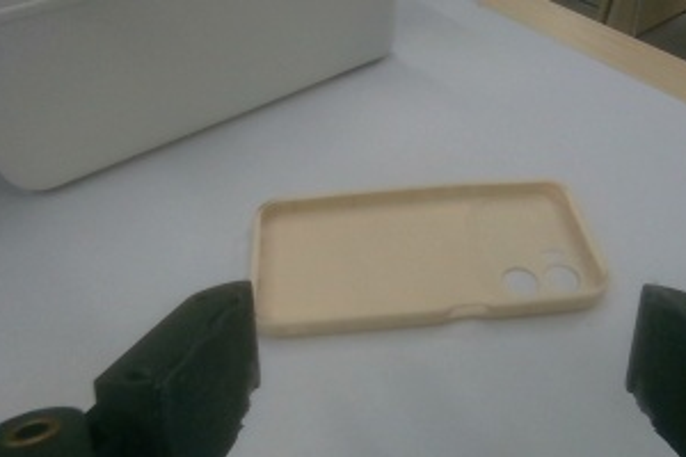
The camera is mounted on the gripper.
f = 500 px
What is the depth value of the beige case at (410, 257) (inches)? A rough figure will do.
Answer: 10 in
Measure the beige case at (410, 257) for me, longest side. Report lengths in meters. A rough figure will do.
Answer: 0.17 m
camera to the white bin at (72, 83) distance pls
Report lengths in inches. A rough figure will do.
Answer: 10 in
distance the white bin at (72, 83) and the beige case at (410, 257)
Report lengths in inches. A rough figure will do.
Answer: 8 in
